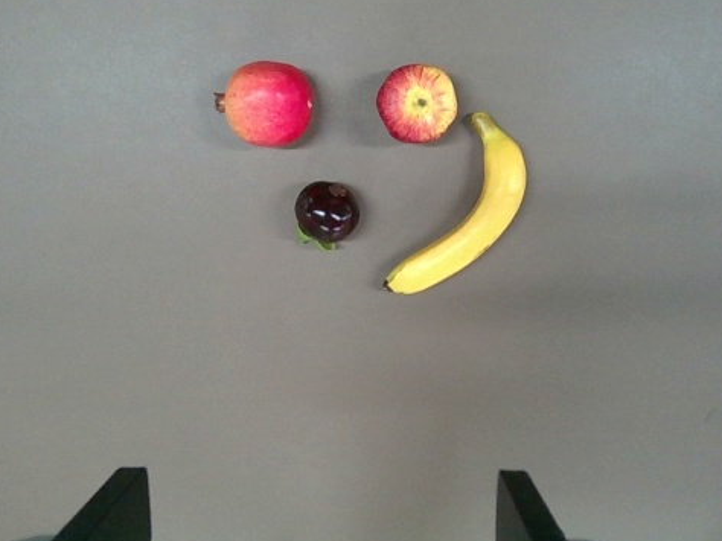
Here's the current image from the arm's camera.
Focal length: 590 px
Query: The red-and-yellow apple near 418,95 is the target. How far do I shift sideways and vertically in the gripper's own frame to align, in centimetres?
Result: 6.0 right; 18.8 up
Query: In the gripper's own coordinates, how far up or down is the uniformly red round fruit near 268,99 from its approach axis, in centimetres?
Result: 18.4 up
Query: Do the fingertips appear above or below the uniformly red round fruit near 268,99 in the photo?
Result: below
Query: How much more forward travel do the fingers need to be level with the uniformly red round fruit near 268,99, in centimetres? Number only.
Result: 35.9
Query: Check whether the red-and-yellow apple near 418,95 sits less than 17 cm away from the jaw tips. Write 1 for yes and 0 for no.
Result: 0
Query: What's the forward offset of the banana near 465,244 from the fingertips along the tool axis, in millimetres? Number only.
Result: 404
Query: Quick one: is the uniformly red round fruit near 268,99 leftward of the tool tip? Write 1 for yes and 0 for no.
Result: 1
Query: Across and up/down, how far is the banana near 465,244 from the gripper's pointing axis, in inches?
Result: 4.3 right; 2.3 up
